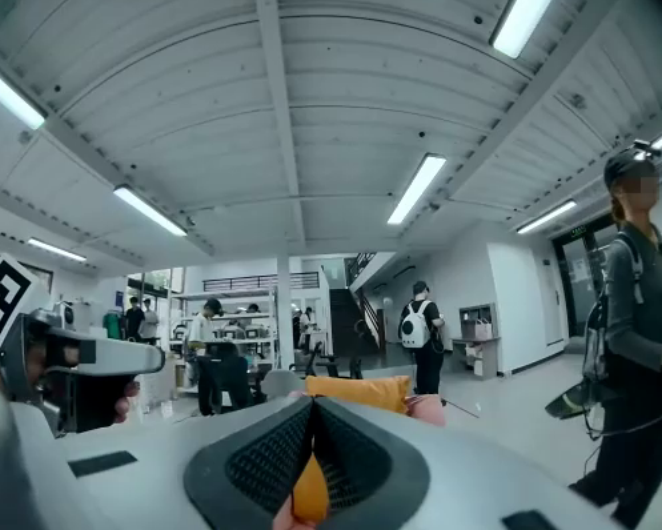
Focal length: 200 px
### So how much further back is the surface at (461,320) than the surface at (252,139), then?
Options: 2.02 m | 4.21 m
2.02 m

### Can you tell how far the surface at (389,374) is from the camera?
Options: 6.35 m | 1.00 m | 3.43 m | 1.86 m
3.43 m

### Camera-to-surface at (345,171) range?
Options: 4.53 m | 1.16 m | 8.93 m | 2.29 m
2.29 m

### Estimate the depth separation of the surface at (461,265) relative to the surface at (353,365).
Options: 1.15 m | 3.15 m | 1.90 m
1.90 m

### Less than 8.8 m between the lens and the surface at (450,358)?
Options: No | Yes
Yes

